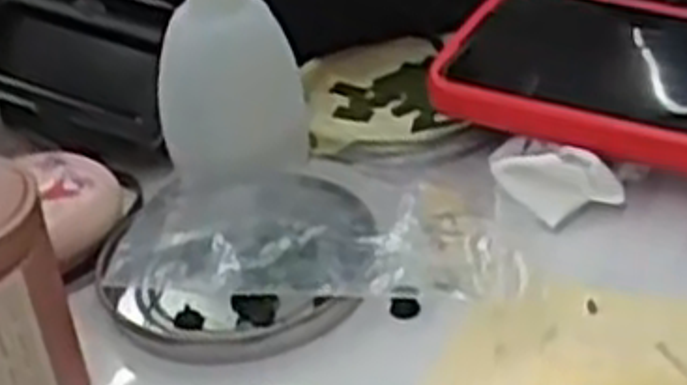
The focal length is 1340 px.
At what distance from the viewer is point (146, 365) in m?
0.369

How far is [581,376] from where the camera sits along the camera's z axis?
0.294 m

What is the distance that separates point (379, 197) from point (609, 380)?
0.419ft

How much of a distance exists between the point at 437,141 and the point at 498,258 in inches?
2.89

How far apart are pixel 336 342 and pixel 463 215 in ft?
0.188

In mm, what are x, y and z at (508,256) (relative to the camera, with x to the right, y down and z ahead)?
(46, 18, 372)

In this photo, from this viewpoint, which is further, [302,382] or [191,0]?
[191,0]

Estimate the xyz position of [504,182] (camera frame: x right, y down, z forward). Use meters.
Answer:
(0.049, -0.003, 0.404)

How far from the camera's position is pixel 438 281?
37.2 centimetres

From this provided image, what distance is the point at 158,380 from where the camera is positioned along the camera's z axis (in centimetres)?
36.1

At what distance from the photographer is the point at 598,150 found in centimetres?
40.2

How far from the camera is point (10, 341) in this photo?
1.077 feet

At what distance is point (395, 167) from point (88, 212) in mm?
95

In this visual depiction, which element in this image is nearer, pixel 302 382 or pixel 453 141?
pixel 302 382

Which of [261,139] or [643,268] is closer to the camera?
[643,268]

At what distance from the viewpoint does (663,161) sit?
1.292 feet

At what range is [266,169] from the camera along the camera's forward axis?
1.391 feet

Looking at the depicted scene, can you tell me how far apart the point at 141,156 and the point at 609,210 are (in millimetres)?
158

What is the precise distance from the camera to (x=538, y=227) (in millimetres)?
396

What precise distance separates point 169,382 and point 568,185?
130 mm

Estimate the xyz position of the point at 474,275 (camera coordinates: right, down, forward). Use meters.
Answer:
(0.036, 0.023, 0.368)
